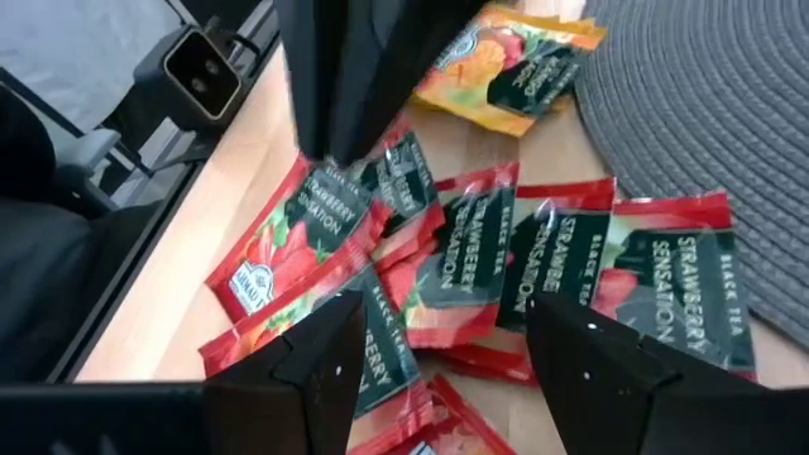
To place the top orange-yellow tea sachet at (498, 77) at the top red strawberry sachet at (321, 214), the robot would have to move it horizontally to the left in the image.
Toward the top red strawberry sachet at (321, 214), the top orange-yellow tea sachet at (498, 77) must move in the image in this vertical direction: down.
